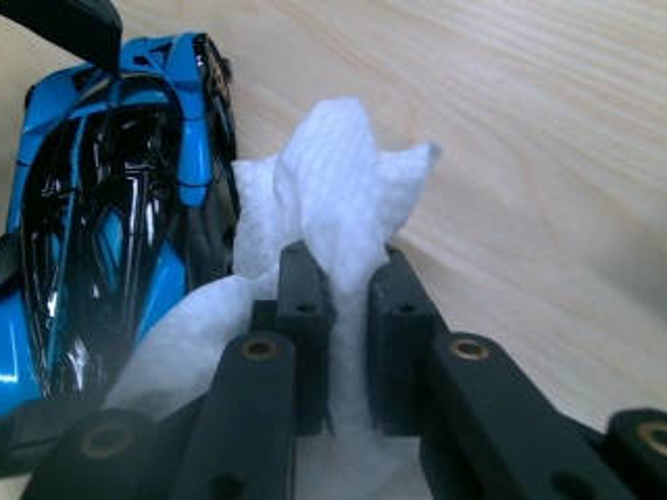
[INFO] range delta point (130, 113) minus the wipe at (328, 198): 3.5 centimetres
[INFO] range delta point (534, 311) minus point (286, 255): 2.3 centimetres
[INFO] range delta point (78, 146) minus point (286, 465): 6.5 centimetres
[INFO] distance camera to point (40, 434): 7.9 centimetres
[INFO] point (86, 328) z-depth: 9.3 centimetres
[INFO] Euclidean point (40, 434)–the wipe at (328, 198): 6.9 centimetres
[INFO] point (286, 465) / point (534, 311) distance: 8.1 centimetres
